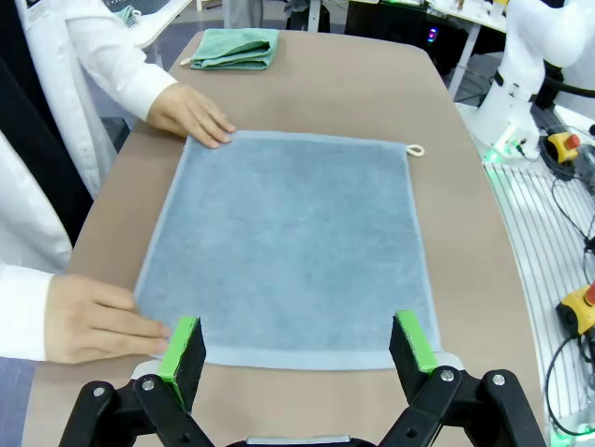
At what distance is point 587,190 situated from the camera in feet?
2.392

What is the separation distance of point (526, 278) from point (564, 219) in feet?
0.859

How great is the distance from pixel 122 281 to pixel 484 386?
0.380 m

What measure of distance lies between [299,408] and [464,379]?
9.59 inches

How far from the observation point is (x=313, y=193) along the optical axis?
1.486ft

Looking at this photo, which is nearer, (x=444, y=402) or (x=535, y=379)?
(x=444, y=402)

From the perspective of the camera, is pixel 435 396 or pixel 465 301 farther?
pixel 465 301

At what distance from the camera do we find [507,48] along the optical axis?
600mm

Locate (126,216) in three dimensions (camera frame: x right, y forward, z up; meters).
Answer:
(-0.228, 0.413, 0.009)

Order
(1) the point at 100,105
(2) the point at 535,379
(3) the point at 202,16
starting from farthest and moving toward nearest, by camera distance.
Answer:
(3) the point at 202,16
(1) the point at 100,105
(2) the point at 535,379

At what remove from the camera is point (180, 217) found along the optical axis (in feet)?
1.364

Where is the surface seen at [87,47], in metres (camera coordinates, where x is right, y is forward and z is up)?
(-0.321, 0.401, 0.272)

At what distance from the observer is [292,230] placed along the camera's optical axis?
416 millimetres

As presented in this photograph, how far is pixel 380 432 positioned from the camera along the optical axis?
0.281m

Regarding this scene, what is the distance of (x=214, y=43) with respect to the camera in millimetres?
674

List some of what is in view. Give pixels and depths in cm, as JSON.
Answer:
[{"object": "pale blue-grey towel", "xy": [289, 242], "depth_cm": 40.5}, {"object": "mint green towel", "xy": [232, 47], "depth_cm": 66.1}]

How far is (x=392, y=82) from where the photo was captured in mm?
647

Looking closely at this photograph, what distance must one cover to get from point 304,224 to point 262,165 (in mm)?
117
